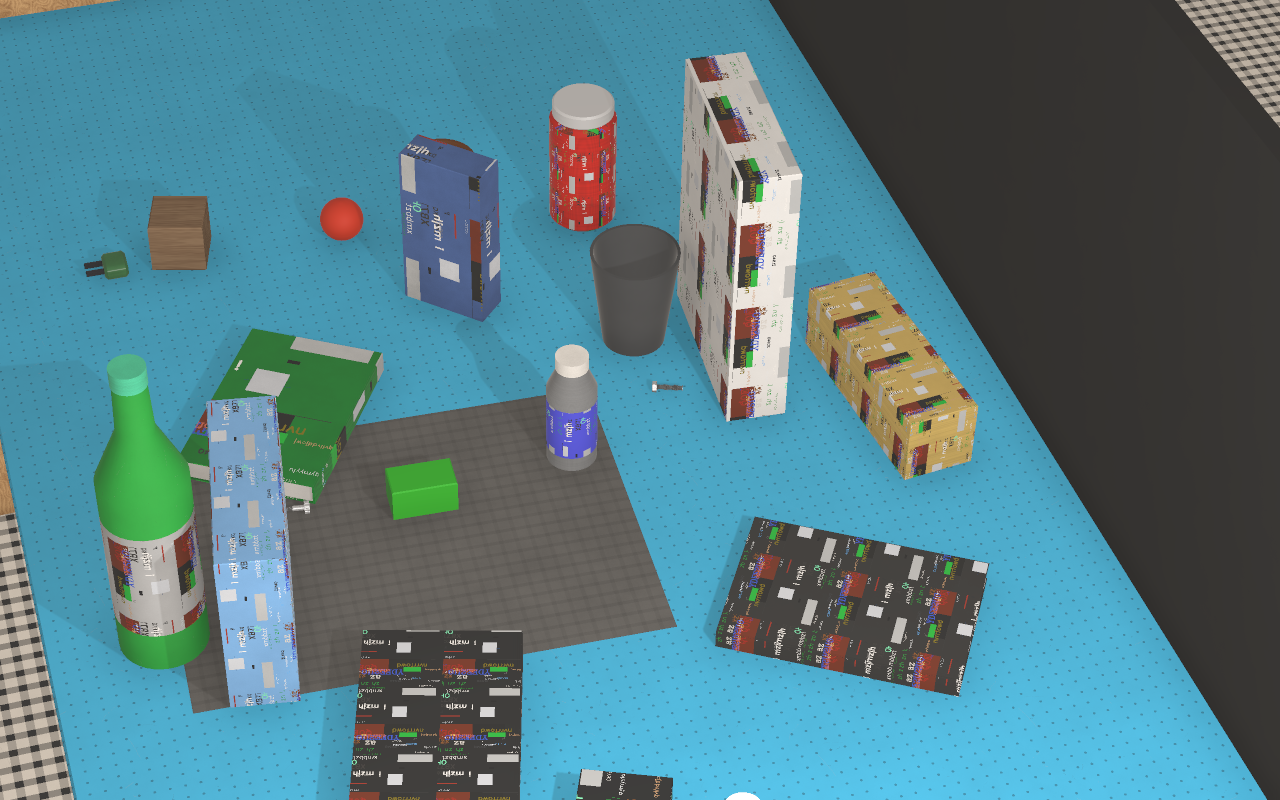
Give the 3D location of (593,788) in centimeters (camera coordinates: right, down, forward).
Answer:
(-3.7, 30.6, 214.1)

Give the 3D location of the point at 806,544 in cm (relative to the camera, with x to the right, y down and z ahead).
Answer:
(14.5, 12.6, 236.3)

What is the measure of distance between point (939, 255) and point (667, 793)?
0.746 metres

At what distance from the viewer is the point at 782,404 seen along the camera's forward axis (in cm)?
251.0

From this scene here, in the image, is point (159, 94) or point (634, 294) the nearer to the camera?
point (634, 294)

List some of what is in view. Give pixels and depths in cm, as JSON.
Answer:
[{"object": "book", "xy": [854, 606], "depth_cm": 230.8}, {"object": "plug", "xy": [110, 266], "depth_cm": 263.6}]

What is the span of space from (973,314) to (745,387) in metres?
0.265

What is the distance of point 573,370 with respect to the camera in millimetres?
2386

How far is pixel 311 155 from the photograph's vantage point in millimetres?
2802

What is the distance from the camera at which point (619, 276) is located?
8.484ft

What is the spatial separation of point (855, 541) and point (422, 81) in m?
0.825

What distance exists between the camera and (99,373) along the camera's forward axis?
100.10 inches

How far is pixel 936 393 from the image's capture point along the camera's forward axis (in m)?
2.440

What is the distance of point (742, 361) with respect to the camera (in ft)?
8.080

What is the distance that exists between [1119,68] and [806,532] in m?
0.488

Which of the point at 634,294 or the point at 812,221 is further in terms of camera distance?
the point at 812,221

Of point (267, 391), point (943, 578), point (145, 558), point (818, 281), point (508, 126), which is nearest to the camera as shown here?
point (145, 558)

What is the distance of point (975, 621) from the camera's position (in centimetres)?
232.3
